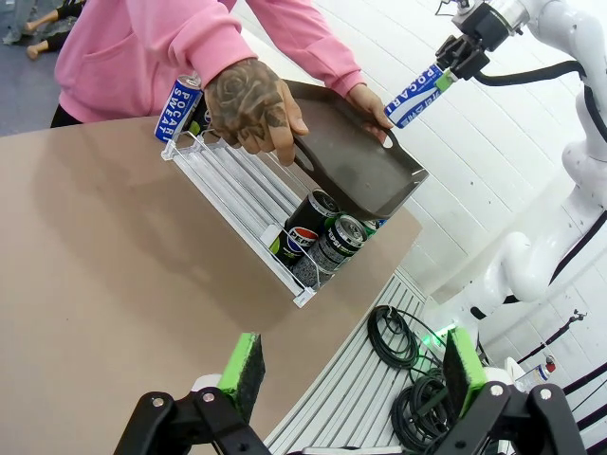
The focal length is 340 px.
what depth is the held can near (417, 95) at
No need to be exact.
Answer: 54 cm.
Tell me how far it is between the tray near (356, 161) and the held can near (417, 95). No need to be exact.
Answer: 16 cm.
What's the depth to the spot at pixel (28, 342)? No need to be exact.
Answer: 27 cm.
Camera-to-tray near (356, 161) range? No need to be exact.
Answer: 59 cm.
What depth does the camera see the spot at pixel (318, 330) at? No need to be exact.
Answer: 53 cm.
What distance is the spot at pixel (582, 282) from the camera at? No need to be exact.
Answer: 150 cm.
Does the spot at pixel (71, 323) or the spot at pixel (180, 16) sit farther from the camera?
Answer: The spot at pixel (180, 16).
